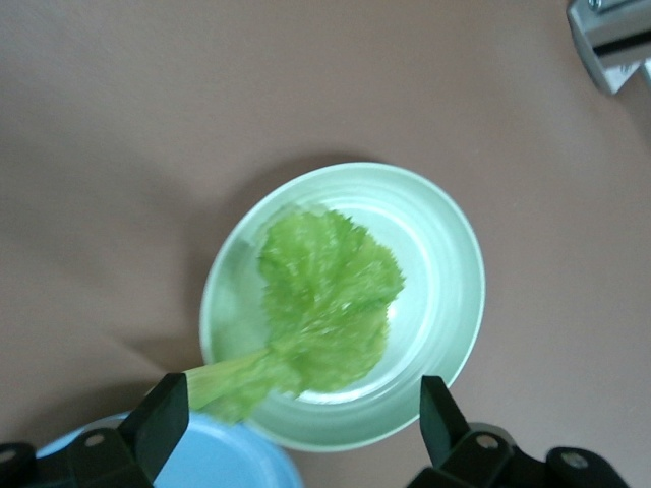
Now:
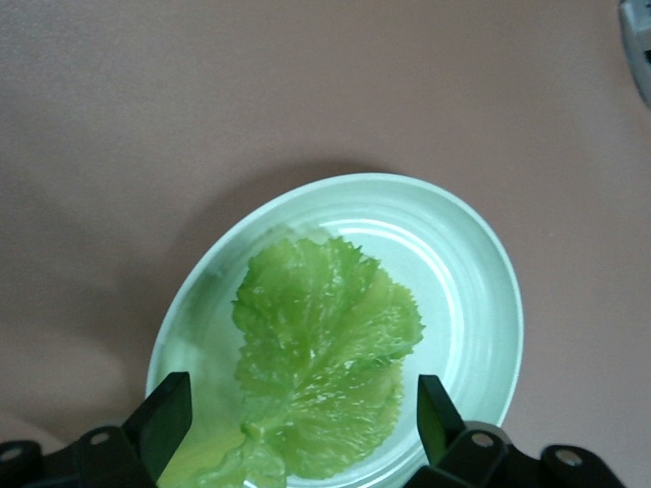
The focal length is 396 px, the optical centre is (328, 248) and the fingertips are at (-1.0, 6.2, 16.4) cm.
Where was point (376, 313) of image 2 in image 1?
[364, 266]
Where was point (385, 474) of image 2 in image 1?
[378, 394]
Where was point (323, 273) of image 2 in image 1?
[322, 238]
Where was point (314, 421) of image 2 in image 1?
[320, 348]
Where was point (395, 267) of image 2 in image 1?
[380, 233]
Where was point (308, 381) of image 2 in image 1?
[314, 318]
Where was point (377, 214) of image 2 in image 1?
[365, 193]
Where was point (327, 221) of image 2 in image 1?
[325, 199]
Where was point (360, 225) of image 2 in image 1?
[352, 201]
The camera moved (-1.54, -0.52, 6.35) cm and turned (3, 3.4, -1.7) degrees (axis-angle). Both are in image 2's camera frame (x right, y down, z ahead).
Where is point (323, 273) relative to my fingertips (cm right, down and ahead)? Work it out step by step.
Same point in image 1: (322, 238)
Lens distortion: small
Without the rotation = (322, 238) rotated by (-3, -3.4, 1.7) degrees = (298, 258)
Disparity in x = 298 - 323 = -25 px
Pixels from centre = 298 - 328 = -30 px
Depth = (focal length * move right - pixels from centre * move ahead) / disparity = (396 * (-1.54) - (-30) * 6.35) / (-25) = (-609.84 - (-190.5)) / (-25) = -419.34 / (-25) = 16.8 cm
Right of the camera = (x - centre x) * depth / focal length = (323 - 328) * 16.8 / 396 = -0.2 cm
Down from the camera = (y - centre y) * depth / focal length = (273 - 248) * 16.8 / 396 = 1.1 cm
From the fingertips = (right, down, depth) - fingertips = (-0.2, 1.1, 16.8) - (-1.0, 6.2, 16.4) = (0.8, -5.1, 0.4) cm
Between the fingers? no
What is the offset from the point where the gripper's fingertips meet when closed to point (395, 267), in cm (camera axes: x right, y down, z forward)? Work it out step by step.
Same point in image 1: (380, 233)
Lens distortion: small
Without the rotation = (380, 233) rotated by (-3, -3.4, 1.7) degrees = (356, 255)
Disparity in x = 356 - 395 = -39 px
Pixels from centre = 356 - 328 = 28 px
Depth = (focal length * move right - pixels from centre * move ahead) / disparity = (396 * (-1.54) - 28 * 6.35) / (-39) = (-609.84 - 177.8) / (-39) = -787.64 / (-39) = 20.2 cm
Right of the camera = (x - centre x) * depth / focal length = (395 - 328) * 20.2 / 396 = 3.4 cm
Down from the camera = (y - centre y) * depth / focal length = (267 - 248) * 20.2 / 396 = 1.0 cm
From the fingertips = (right, down, depth) - fingertips = (3.4, 1.0, 20.2) - (-1.0, 6.2, 16.4) = (4.4, -5.2, 3.8) cm
Between the fingers? no
